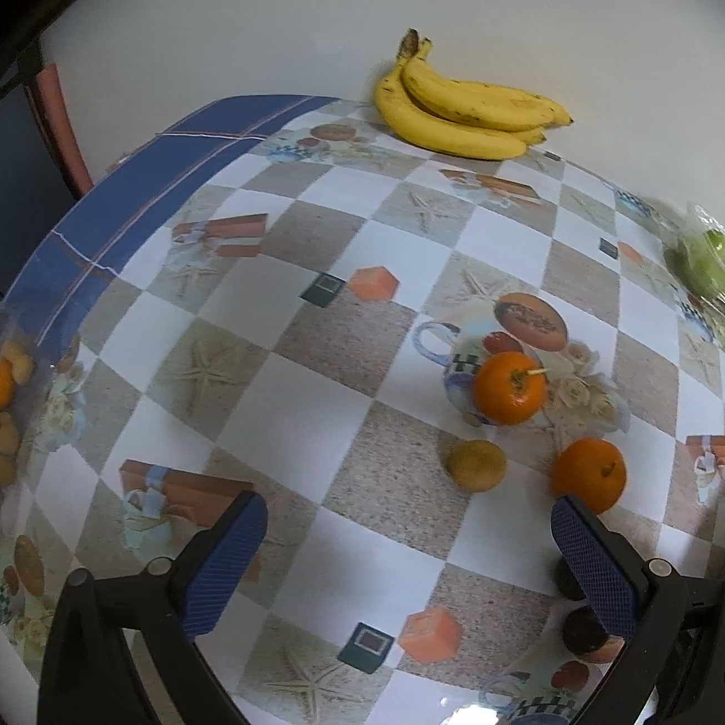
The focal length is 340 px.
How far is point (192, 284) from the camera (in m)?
0.20
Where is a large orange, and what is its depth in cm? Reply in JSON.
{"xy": [590, 469], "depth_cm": 14.3}
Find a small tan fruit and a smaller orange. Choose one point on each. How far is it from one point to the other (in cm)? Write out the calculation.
Small tan fruit: at (476, 464), depth: about 15.1 cm
Smaller orange: at (507, 394), depth: about 15.8 cm
Gap across the image: about 3.6 cm
Depth gap = 15.8 - 15.1 = 0.7 cm
Distance = sqrt(gap across the image^2 + depth gap^2) = sqrt(3.6^2 + 0.7^2) = 3.7 cm
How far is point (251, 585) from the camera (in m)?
0.14
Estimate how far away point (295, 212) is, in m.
0.23
